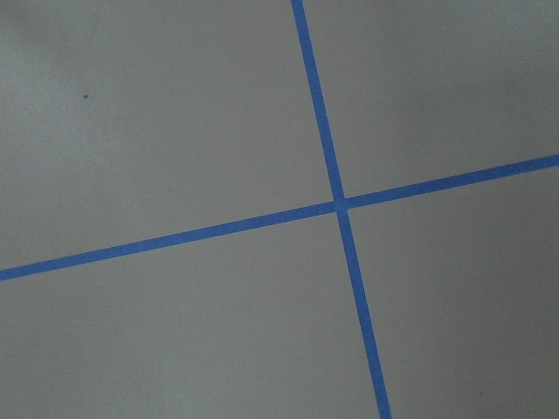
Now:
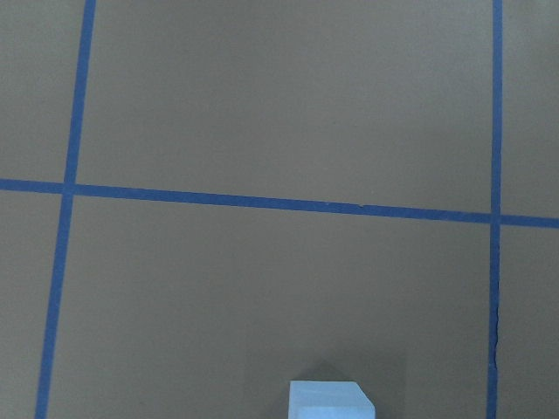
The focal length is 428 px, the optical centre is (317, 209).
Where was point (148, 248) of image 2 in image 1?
[436, 242]
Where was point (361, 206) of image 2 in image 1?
out of view
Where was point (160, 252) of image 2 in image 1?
[448, 244]
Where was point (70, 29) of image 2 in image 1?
[291, 49]
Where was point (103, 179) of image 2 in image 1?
[370, 186]
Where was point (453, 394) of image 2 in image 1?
out of view
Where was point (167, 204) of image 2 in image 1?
[440, 194]
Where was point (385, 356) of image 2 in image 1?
out of view
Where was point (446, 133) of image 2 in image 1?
out of view
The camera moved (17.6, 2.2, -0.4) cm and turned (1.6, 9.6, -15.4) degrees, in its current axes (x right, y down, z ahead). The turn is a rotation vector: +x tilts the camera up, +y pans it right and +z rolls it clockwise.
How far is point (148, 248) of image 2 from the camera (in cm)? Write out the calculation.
In image 1: (436, 242)
Lens distortion: small
With the camera's turn undone = (436, 242) rotated by (-1.6, -9.6, 15.4) degrees = (348, 273)
Disparity in x = 348 - 148 = 200 px
Pixels from centre = 348 - 317 = 31 px
Depth = (focal length × move right - pixels from centre × move ahead) / disparity = (428 × 17.6 - 31 × (-0.4)) / 200 = (7532.8 - (-12.4)) / 200 = 7545.2 / 200 = 37.7 cm
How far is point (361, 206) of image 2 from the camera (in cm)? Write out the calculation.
In image 1: out of view, so can't triangulate
Depth ≈ 39.8 cm
